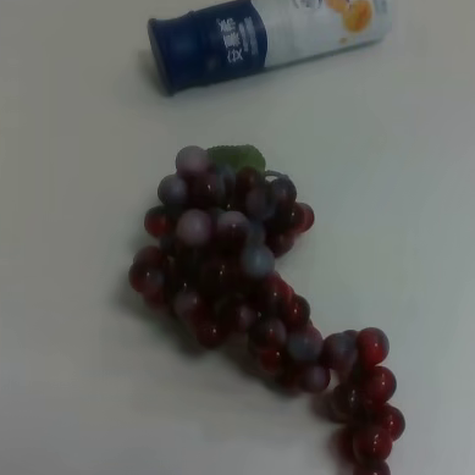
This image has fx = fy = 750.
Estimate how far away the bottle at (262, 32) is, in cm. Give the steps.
Physical size ≈ 17.1 cm
Endpoints: (155, 58), (391, 1)
Size in the image = sqrt((391 - 155)^2 + (58 - 1)^2) = 243 px
Depth = focal length * physical size / size in the image = 750 * 17.1 / 243 = 52.8 cm
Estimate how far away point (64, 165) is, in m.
0.490
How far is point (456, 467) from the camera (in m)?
0.386
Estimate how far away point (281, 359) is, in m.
0.372
